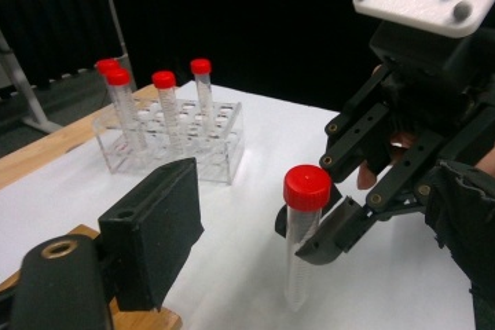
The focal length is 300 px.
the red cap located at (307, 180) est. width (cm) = 2.1
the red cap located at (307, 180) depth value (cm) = 13.5
